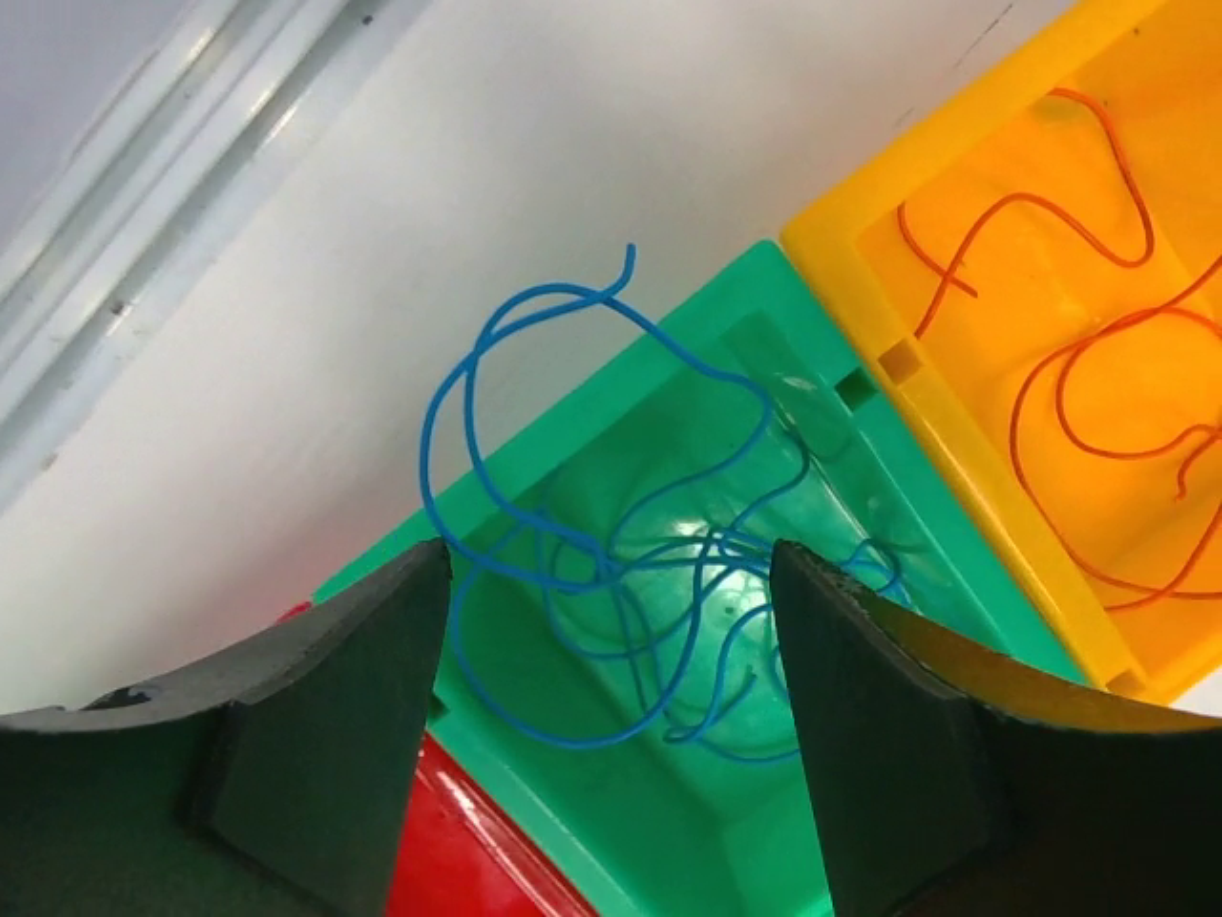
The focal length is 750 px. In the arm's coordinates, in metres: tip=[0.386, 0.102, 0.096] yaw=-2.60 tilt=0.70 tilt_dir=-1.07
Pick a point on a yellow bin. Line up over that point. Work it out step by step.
Yellow bin: at (1135, 65)
Going straight down, the gripper lands at: (602, 478)
Error right in the picture ≈ 0.130 m
Error up in the picture ≈ 0.108 m
Picture right, in the arm's axes = (cos(yaw), sin(yaw)) = (cos(-2.60), sin(-2.60)) = (-0.857, -0.516)
Picture up, in the arm's axes = (-sin(yaw), cos(yaw)) = (0.516, -0.857)
Move = error right · picture right + error up · picture up = 0.130 · (-0.857, -0.516) + 0.108 · (0.516, -0.857) = (-0.056, -0.160) m
Goal = tip + move = (0.386, 0.102) + (-0.056, -0.160) = (0.330, -0.058) m
Length of the move = √((-0.056)² + (-0.160)²) = 0.170 m
Already lined up (within 0.02 m)? 0.170 ≥ 0.02, so no
